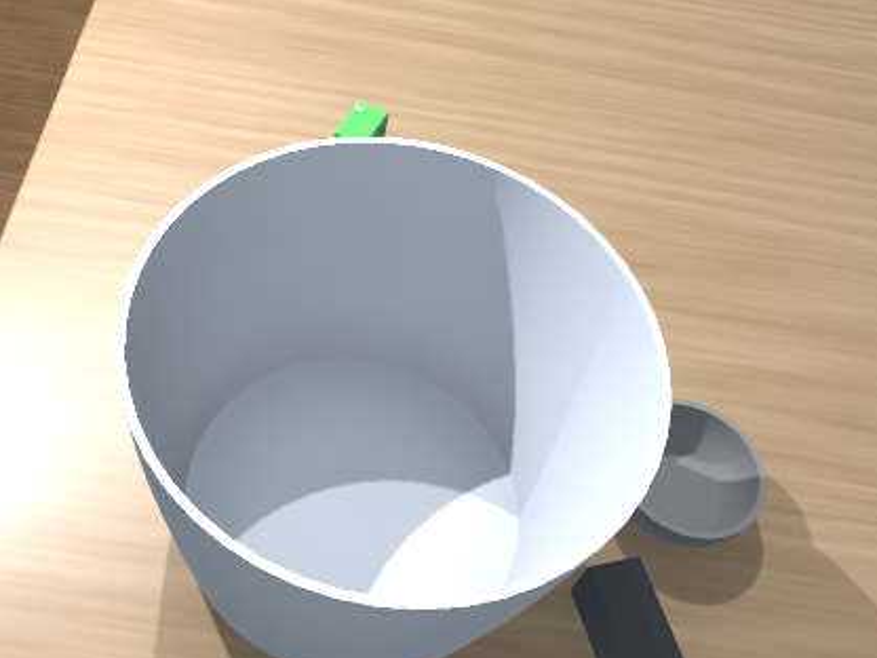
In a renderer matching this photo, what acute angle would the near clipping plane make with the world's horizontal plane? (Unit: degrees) Approx. 36°.
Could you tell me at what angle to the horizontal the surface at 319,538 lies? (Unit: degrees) Approx. 0°.
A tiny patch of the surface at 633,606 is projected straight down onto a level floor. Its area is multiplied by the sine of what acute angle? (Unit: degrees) Approx. 90°.
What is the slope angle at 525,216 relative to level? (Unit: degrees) Approx. 86°.
